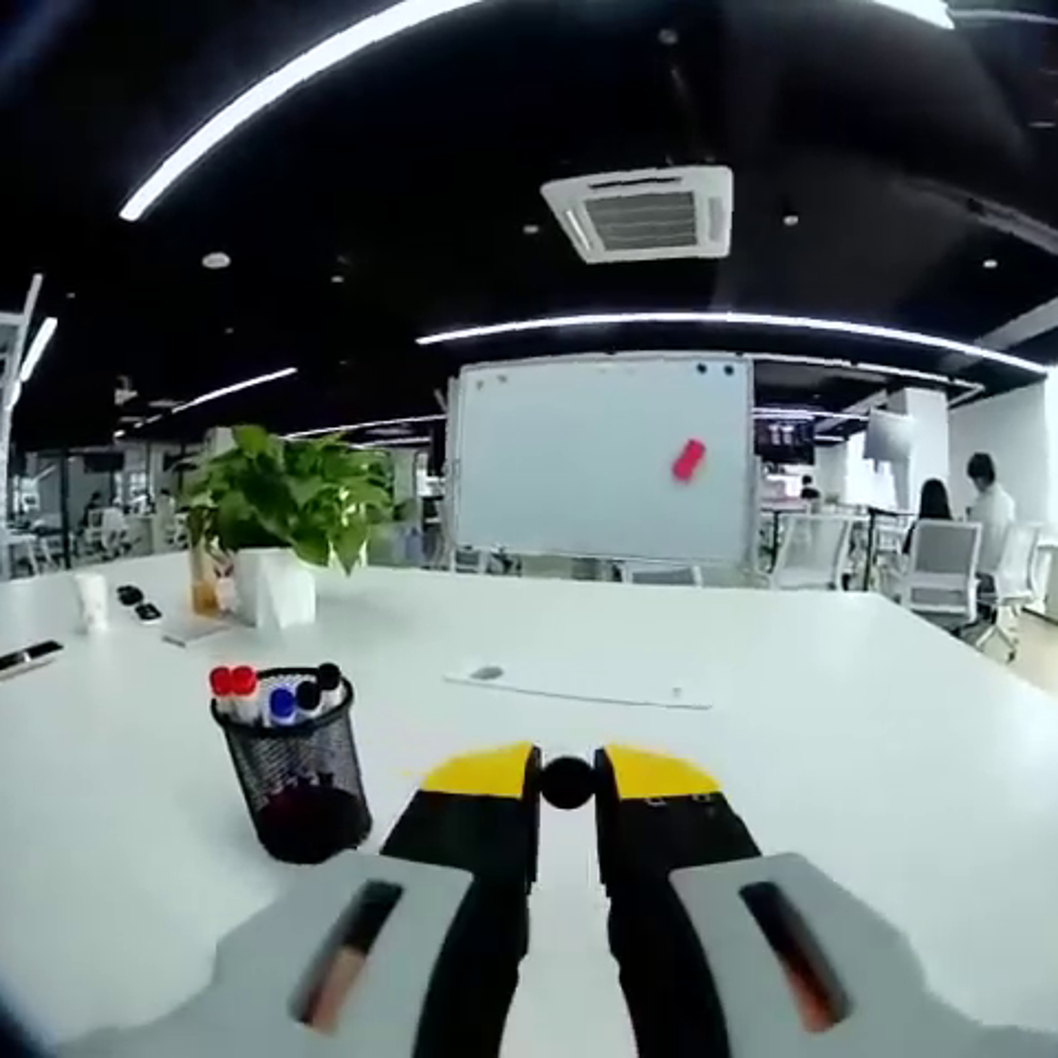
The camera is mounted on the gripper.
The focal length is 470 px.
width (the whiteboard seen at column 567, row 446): 60.2 centimeters.
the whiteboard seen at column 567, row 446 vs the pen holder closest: The pen holder.
